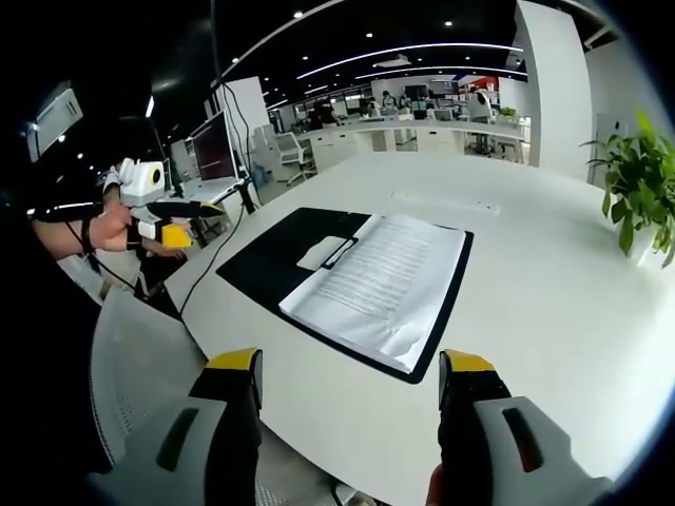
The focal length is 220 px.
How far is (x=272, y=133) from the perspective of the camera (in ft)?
10.878

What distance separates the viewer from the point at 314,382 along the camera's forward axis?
0.229 metres

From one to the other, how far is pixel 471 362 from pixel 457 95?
560.6 centimetres

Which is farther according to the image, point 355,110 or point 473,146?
point 355,110

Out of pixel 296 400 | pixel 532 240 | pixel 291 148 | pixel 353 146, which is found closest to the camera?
pixel 296 400

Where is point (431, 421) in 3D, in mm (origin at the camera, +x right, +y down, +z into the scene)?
(86, 164, 166)

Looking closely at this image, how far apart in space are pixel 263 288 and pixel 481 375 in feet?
1.236

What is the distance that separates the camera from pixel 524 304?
240 mm

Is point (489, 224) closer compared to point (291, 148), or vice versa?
point (489, 224)

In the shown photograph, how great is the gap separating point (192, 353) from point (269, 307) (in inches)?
6.65

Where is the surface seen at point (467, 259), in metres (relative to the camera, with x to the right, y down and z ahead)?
(0.207, 0.004, 0.339)

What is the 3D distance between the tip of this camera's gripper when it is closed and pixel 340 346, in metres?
0.148

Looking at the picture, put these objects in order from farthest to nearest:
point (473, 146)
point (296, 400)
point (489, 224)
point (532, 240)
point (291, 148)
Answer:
point (473, 146) → point (291, 148) → point (489, 224) → point (532, 240) → point (296, 400)

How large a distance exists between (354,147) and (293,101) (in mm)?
3656

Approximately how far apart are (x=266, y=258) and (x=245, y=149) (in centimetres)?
429.6

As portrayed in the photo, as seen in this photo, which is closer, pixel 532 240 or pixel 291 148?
pixel 532 240

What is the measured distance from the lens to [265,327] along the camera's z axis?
0.310 m

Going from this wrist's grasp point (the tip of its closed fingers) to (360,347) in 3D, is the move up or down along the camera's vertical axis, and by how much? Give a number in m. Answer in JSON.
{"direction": "down", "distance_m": 0.044}

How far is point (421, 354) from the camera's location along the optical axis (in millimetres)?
230

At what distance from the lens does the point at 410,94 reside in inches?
175.38

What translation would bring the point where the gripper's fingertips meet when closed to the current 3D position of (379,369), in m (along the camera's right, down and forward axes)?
(0.033, 0.066, 0.104)

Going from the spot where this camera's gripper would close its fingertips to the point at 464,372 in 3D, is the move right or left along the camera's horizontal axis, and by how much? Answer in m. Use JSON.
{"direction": "right", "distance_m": 0.046}

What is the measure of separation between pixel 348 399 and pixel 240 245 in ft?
1.578

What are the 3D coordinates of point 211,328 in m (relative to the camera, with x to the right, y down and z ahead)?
(-0.235, 0.124, 0.324)

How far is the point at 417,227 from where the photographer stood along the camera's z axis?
1.409ft

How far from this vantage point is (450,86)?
3468mm

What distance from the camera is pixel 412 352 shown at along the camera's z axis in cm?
22.8
